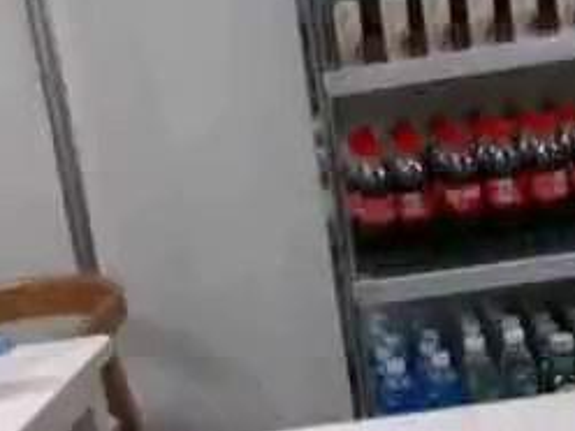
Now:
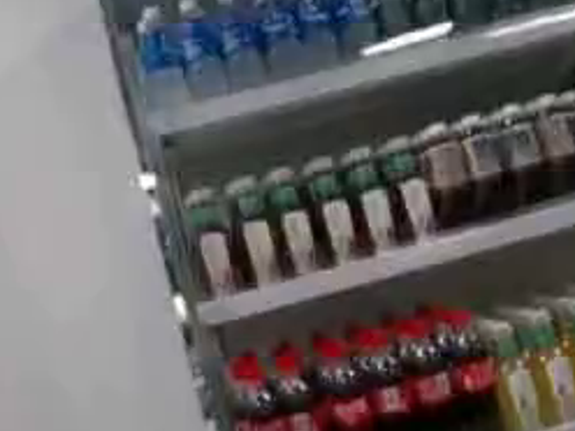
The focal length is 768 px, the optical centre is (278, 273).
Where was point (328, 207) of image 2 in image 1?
out of view
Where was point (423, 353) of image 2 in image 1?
[544, 149]
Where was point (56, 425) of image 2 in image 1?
[170, 179]
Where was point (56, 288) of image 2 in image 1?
[179, 44]
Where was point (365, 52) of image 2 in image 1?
out of view
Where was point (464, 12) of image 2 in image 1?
out of view
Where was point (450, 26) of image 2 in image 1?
out of view
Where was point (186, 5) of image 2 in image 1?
out of view
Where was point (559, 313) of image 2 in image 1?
out of view
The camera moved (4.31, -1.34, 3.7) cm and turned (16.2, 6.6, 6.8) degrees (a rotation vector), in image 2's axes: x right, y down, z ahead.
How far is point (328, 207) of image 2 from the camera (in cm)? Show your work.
Same point in image 1: out of view, so can't triangulate
Depth ≈ 131.5 cm
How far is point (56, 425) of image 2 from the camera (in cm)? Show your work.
Same point in image 1: (170, 179)
Lens distortion: small
Corrected for the turn = (170, 179) rotated by (-16.2, -6.6, -6.8) degrees = (79, 417)
Shift in x = 79 - 56 = 23 px
Pixels from centre = 79 - 278 = -199 px
Depth = (focal length · move right - pixels from centre · move ahead) / shift = (768 · 4.31 - (-199) · 3.7) / 23 = (3310.08 - (-736.3)) / 23 = 4046.38 / 23 = 175.9 cm
